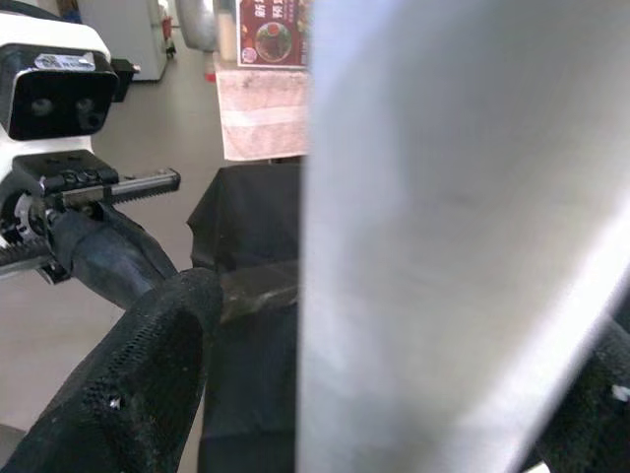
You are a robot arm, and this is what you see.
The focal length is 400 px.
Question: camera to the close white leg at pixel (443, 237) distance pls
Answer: ~0.041m

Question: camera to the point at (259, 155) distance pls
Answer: ~0.866m

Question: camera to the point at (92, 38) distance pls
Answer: ~0.173m

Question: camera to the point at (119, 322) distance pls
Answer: ~0.072m

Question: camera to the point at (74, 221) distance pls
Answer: ~0.179m

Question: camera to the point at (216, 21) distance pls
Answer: ~0.812m

